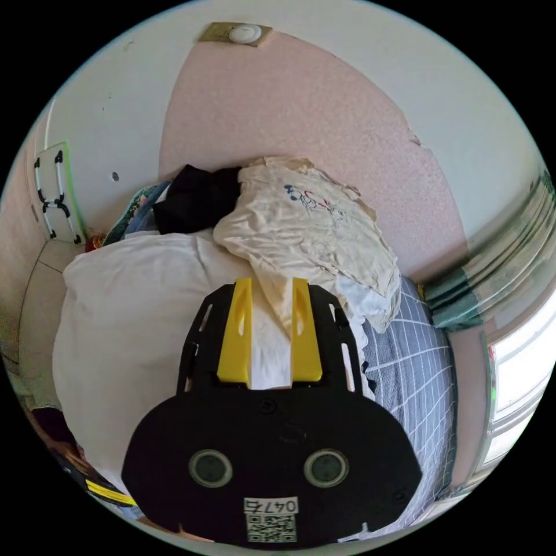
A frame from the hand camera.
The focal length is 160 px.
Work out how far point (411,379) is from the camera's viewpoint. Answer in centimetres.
About 45.0 cm.
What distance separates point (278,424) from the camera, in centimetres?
Roughly 3.9 cm from the viewpoint.
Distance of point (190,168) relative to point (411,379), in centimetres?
Close to 108.4 cm.
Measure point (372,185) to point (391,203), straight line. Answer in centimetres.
Roughly 13.6 cm.
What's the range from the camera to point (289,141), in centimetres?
About 35.7 cm from the camera.
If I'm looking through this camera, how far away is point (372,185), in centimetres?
Looks like 46.7 cm.
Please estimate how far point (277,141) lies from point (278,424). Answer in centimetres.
About 53.6 cm apart.
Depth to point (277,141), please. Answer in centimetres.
It's about 35.4 cm away.
